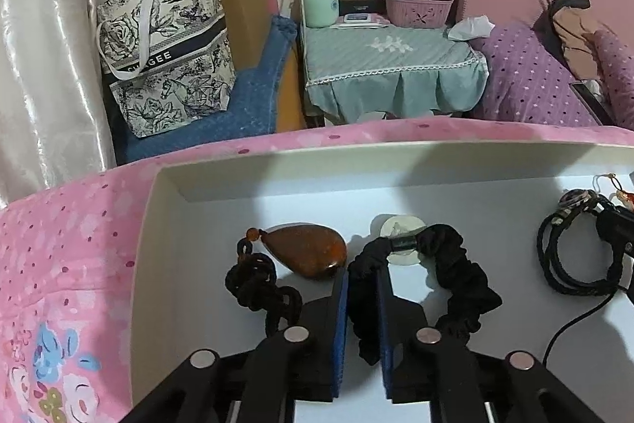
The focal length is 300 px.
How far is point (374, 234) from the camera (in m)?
0.14
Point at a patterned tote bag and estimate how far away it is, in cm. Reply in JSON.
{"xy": [164, 48], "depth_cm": 39.5}
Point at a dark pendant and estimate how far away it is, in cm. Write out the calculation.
Position in the image: (313, 252)
Endpoints: (297, 224), (297, 273)
Size in the image = 273 - 224 = 49 px
Actual size ~ 2.2 cm
Distance from the camera = focal length * actual size / size in the image = 300 * 2.2 / 49 = 13.5 cm
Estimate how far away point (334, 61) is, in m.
0.67
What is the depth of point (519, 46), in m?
0.66
